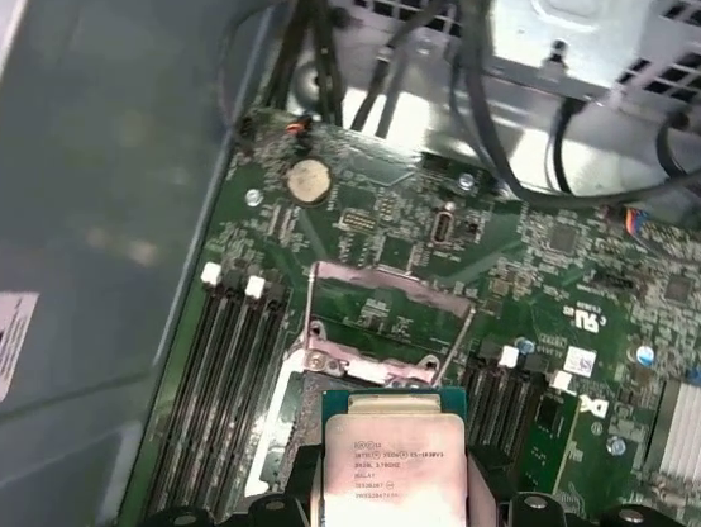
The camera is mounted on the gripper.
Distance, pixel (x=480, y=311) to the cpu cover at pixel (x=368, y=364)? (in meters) I'd say 0.058 m.
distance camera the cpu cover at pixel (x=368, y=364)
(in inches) Around 8.8 in.
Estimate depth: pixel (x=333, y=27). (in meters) Roughly 0.263 m.
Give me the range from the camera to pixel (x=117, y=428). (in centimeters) Somewhere near 21.1 cm.
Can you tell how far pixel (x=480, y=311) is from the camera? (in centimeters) 23.3 cm, roughly.
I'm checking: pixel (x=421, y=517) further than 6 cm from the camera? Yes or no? yes
